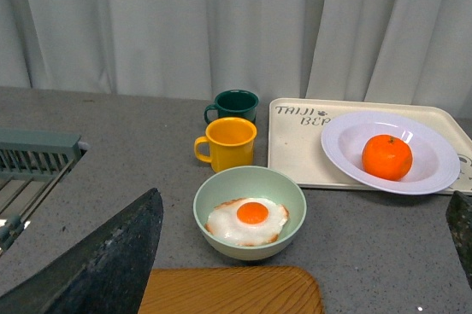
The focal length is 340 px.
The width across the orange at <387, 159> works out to 0.076 m.
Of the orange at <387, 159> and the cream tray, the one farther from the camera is the cream tray.
